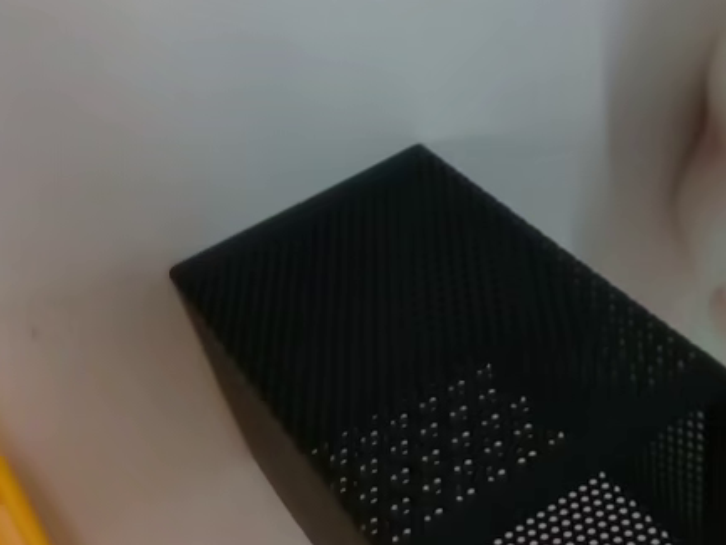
Query: For my depth test, please say which of the spot at pixel 347,57 and the spot at pixel 580,240 is the farther object.
[a] the spot at pixel 580,240
[b] the spot at pixel 347,57
Result: a
Query: Camera-to-spot at pixel 44,418 range?
[a] 24.0 centimetres
[b] 10.9 centimetres
Result: a
Query: Along the viewing direction, how far away is the spot at pixel 267,220?
[a] 16.9 centimetres
[b] 50.4 centimetres
[c] 24.3 centimetres
[d] 35.0 centimetres
Result: c
Query: What's the camera's distance to the spot at pixel 565,366?
[a] 18.5 centimetres
[b] 39.2 centimetres
Result: a
